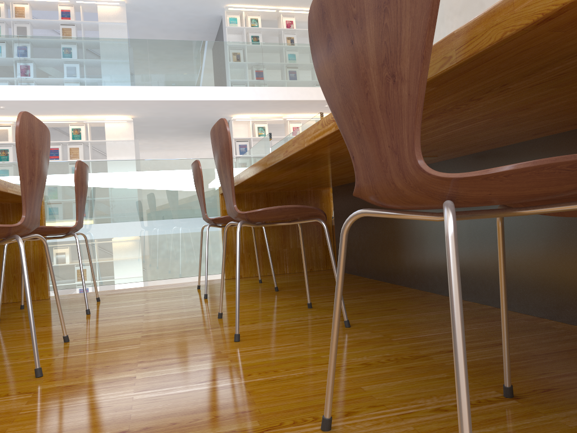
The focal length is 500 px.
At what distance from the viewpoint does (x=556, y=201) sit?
0.73m

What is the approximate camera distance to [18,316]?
230 cm

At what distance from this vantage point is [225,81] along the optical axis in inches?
318

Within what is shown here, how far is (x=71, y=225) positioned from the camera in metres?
3.00

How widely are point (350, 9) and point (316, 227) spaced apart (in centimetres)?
281

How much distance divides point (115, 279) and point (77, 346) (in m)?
1.54

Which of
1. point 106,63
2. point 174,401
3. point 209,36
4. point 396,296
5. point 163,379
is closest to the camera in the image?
point 174,401

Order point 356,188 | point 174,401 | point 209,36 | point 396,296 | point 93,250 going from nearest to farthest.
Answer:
point 356,188, point 174,401, point 396,296, point 93,250, point 209,36

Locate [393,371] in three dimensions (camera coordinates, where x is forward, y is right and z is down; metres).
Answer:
(1.13, 0.24, 0.35)

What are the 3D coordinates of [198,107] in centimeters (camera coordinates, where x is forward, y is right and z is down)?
(831, -150, -181)

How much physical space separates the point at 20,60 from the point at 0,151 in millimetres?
1696

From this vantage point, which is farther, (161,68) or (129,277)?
(161,68)

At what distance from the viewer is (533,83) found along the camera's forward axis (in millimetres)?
837

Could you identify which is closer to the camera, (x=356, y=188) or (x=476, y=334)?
(x=356, y=188)

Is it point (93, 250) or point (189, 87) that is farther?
point (189, 87)

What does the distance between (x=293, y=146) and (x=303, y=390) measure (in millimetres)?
748

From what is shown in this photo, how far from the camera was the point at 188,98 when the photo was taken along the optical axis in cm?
781

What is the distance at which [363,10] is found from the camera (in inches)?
23.6

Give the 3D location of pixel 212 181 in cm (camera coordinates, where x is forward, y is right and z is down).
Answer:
(330, -50, -23)

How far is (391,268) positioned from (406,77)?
2.07 metres

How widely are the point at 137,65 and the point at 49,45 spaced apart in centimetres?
126

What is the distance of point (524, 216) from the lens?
1.60 m

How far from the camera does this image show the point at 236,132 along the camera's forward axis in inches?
374
